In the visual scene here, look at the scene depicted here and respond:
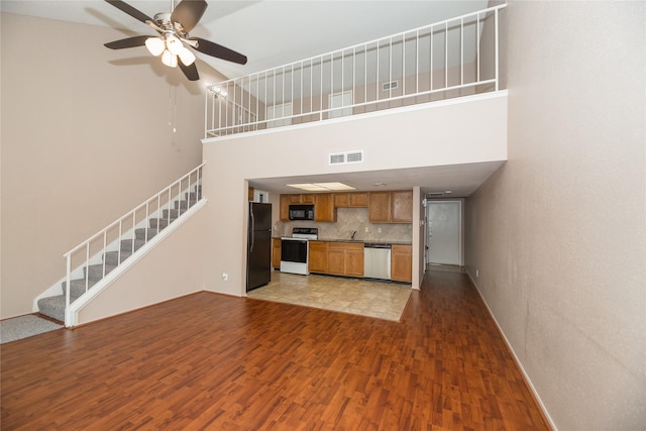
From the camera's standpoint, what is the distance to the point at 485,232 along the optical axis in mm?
4113

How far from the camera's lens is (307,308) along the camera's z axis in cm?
393

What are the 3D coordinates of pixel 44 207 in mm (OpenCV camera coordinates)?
(-3941, -114, 3479)

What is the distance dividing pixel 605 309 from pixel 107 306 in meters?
4.87

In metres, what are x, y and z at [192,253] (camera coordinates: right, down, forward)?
(-2.42, 0.71, 4.54)

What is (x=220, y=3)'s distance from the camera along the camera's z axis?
405 cm

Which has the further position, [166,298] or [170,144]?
[170,144]

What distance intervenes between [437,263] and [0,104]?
31.0ft

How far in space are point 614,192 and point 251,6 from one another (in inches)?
206

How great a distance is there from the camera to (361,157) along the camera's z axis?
342 cm

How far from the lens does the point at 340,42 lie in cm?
515

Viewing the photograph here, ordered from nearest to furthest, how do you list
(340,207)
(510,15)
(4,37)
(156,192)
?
(510,15)
(4,37)
(156,192)
(340,207)

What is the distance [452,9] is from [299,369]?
5.85 meters

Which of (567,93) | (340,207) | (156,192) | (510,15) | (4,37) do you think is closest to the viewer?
(567,93)

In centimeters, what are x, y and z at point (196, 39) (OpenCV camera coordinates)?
(-141, -195, 273)

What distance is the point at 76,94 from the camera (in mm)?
3783

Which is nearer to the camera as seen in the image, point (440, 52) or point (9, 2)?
point (9, 2)

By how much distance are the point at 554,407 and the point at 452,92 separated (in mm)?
5921

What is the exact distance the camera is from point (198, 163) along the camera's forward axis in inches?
226

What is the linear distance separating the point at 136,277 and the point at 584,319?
4.82 meters

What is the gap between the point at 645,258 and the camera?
0.93 m

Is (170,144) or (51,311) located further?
(170,144)

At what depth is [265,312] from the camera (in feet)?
12.2
